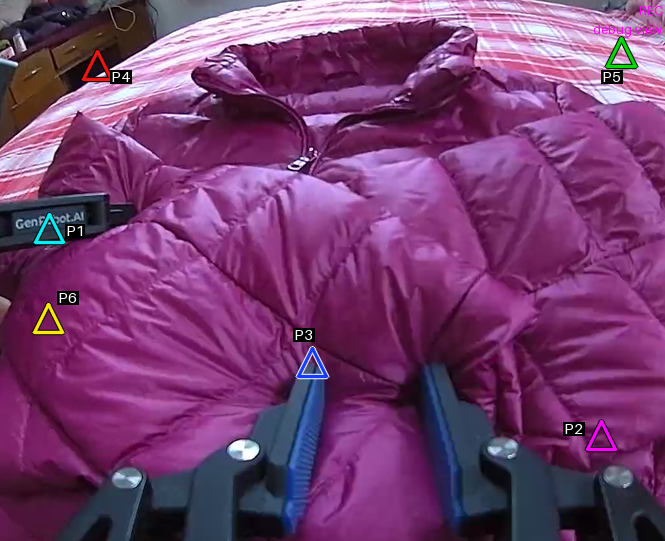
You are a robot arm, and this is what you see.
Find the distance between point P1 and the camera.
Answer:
0.145 m
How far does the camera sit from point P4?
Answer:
1.739 m
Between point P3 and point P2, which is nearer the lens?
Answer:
Point P2
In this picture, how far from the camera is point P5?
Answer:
0.423 m
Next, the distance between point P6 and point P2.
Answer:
0.205 m
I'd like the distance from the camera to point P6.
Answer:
0.132 m
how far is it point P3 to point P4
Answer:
2.433 m
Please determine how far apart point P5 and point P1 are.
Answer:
0.720 m
